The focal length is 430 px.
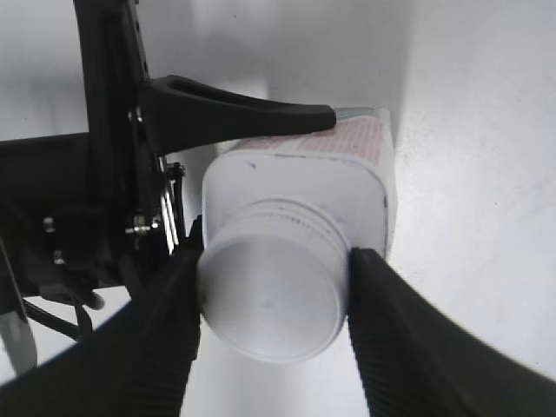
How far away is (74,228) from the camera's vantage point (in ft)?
0.47

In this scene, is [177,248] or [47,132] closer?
[177,248]

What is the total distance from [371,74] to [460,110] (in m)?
0.04

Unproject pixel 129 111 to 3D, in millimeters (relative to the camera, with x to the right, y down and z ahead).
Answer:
(-54, -29, 154)

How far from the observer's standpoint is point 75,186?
5.67 inches

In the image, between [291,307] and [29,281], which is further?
[29,281]

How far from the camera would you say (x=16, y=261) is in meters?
0.14

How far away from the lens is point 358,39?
186 millimetres

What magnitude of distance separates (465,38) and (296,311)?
5.43 inches

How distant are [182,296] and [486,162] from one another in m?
0.15

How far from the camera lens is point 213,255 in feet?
0.34

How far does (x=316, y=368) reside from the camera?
272 millimetres

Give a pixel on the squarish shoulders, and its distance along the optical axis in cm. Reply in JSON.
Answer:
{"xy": [365, 186], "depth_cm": 11.7}

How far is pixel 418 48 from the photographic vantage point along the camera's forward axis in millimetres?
182

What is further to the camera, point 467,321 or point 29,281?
point 467,321

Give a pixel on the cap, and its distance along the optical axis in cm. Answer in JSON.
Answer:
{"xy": [274, 287], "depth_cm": 10.2}

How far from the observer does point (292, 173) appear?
4.69 inches

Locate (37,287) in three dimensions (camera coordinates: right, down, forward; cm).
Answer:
(-8.7, 3.4, 15.5)

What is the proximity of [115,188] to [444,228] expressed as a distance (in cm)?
15.3
